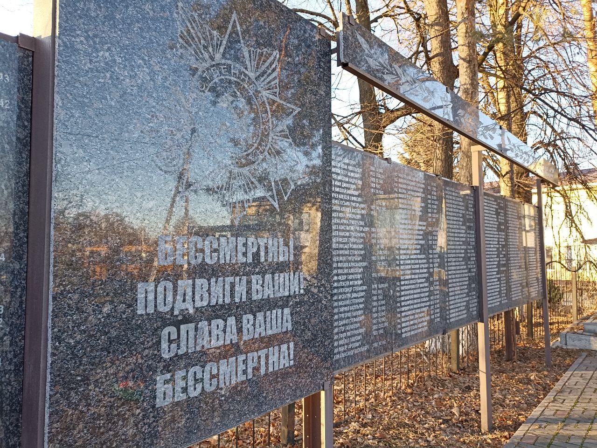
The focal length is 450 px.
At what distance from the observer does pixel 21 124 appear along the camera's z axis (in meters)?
1.37

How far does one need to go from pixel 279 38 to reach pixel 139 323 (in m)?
1.52

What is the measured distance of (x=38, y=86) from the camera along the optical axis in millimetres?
1401

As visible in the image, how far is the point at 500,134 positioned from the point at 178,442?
4.79 m

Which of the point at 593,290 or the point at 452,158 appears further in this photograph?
the point at 593,290

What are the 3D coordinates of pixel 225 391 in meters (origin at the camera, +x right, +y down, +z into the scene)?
(-0.30, 0.69, 1.85)

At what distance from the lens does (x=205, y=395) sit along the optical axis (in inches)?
69.9

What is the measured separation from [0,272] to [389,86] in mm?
2513

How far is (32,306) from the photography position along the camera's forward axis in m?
1.36

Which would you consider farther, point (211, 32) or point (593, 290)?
point (593, 290)

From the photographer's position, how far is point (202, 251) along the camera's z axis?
5.88 ft

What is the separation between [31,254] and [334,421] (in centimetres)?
426

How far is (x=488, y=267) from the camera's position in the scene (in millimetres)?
6016

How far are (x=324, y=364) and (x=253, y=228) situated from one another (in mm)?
892

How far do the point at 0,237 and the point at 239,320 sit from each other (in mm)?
945

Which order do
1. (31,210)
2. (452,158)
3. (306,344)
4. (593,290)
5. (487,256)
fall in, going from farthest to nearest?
(593,290)
(452,158)
(487,256)
(306,344)
(31,210)

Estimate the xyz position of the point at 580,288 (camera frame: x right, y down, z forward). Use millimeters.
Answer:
(8990, 2064, 14328)

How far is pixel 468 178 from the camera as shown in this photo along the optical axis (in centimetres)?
764

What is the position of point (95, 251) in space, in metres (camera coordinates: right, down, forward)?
(-0.66, 0.09, 1.46)

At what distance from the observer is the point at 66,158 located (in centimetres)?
139

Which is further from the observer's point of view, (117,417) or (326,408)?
(326,408)

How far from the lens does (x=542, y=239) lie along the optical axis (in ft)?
27.6

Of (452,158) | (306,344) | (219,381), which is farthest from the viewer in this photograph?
(452,158)
